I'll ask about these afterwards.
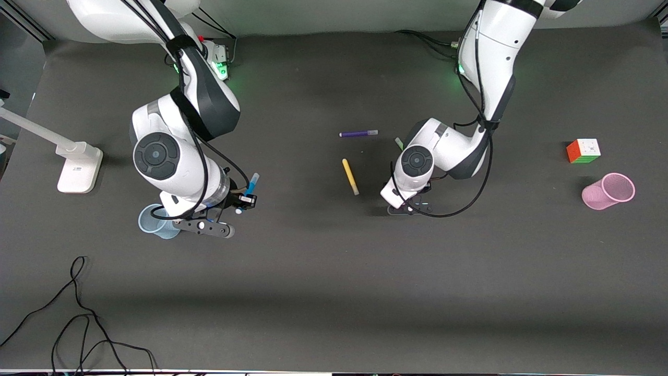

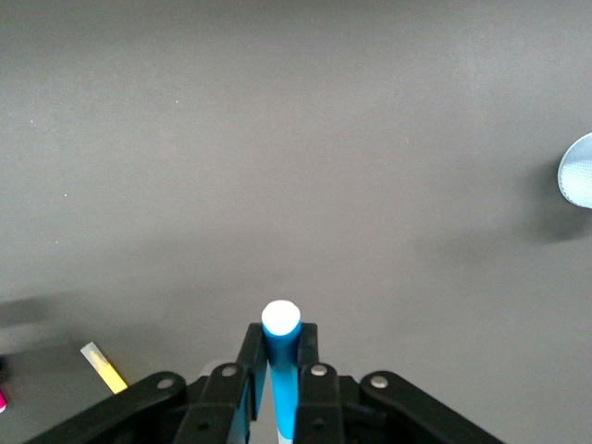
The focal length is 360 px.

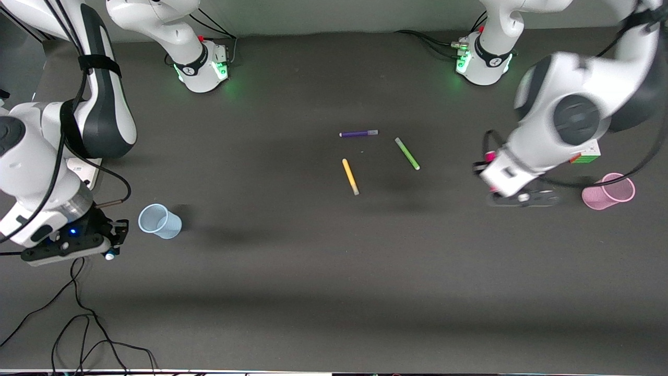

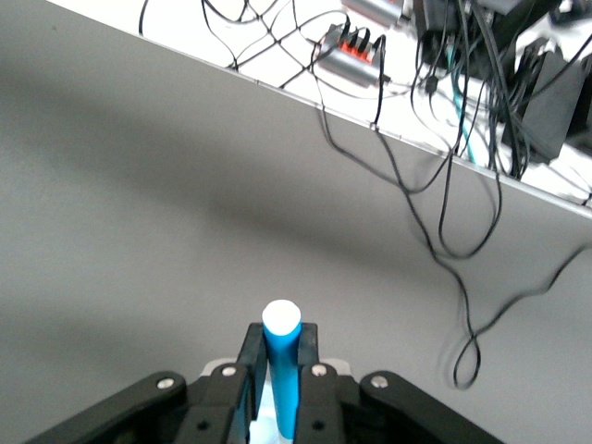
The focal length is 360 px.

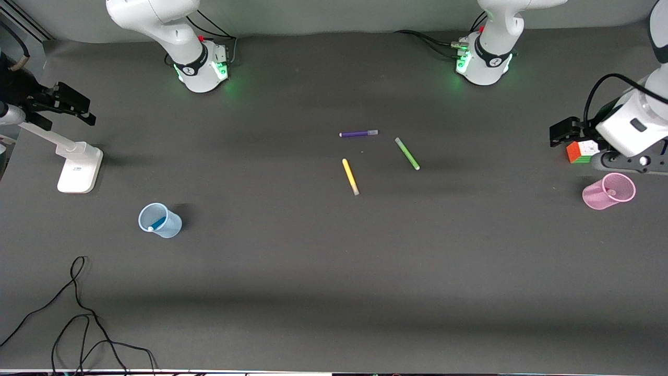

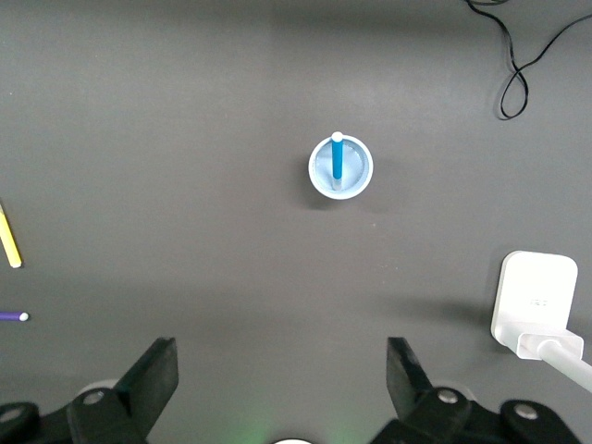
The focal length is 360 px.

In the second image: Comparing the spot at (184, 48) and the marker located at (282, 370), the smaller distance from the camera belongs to the marker located at (282, 370).
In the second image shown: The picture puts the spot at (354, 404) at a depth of 10.9 centimeters.
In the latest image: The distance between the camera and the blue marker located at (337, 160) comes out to 51.8 centimeters.
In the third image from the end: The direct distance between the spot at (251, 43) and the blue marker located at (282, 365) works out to 47.0 centimeters.
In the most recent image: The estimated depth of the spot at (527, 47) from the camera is 55.6 centimeters.
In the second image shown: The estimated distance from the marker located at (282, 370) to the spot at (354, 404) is 5.7 centimeters.
